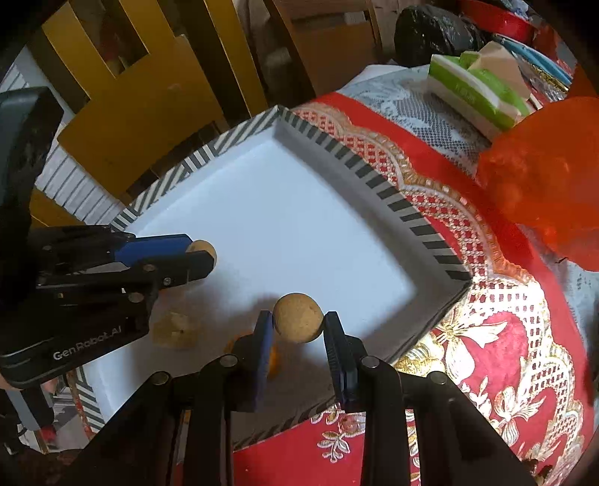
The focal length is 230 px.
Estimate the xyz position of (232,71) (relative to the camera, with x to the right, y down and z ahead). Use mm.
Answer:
(-172, -510, 458)

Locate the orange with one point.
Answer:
(271, 355)

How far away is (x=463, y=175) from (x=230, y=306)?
0.241 meters

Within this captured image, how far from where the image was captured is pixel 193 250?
147mm

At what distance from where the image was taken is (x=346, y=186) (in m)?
0.173

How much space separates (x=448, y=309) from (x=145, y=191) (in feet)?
0.832

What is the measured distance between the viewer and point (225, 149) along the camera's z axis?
19.8 cm

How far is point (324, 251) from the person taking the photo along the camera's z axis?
164 mm

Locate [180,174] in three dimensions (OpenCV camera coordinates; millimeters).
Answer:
(-110, -79, 190)

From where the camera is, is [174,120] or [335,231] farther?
[174,120]

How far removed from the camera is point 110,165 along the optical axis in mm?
394

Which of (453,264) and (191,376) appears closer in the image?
(191,376)

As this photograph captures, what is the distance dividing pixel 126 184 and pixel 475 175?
689mm

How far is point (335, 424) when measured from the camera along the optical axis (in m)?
0.120

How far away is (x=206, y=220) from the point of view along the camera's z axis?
0.193 meters

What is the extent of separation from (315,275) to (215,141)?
0.496ft

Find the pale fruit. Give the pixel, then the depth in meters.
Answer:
(176,331), 0.140 meters

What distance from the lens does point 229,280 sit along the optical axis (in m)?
0.168

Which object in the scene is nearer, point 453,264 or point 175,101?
point 453,264
